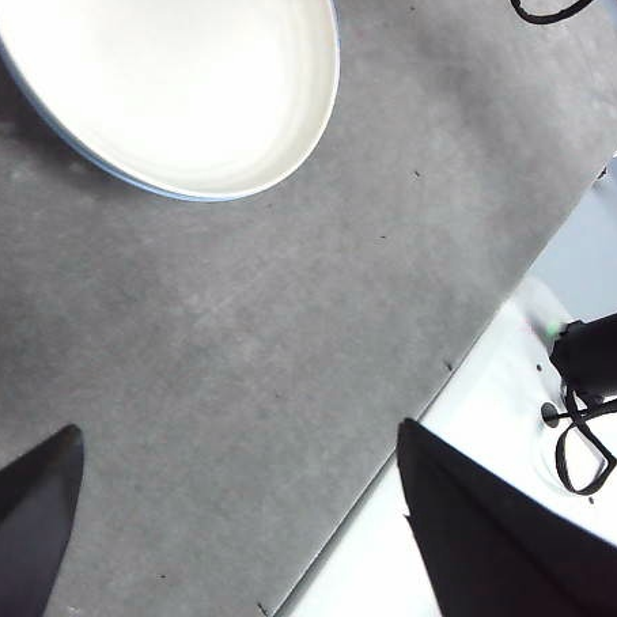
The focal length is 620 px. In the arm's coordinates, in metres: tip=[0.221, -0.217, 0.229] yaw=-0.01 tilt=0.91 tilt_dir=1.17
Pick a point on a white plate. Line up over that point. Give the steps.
White plate: pixel (188, 76)
Going straight down, the gripper lands at: (57, 532)
Gap right in the image ~ 0.038 m
Gap up in the image ~ 0.257 m
Image right, in the arm's axes = (cos(yaw), sin(yaw)) = (cos(-0.01), sin(-0.01)) = (1.000, -0.010)
Image up, in the arm's axes = (-sin(yaw), cos(yaw)) = (0.010, 1.000)
Move = gap right * image right + gap up * image up = 0.038 * (1.000, -0.010) + 0.257 * (0.010, 1.000) = (0.041, 0.257) m
New position = tip + move = (0.221, -0.217) + (0.041, 0.257) = (0.262, 0.040) m
Length of the move = sqrt(0.041**2 + 0.257**2) = 0.260 m
Lined up before the move (within 0.02 m)? 0.260 >= 0.02, so no
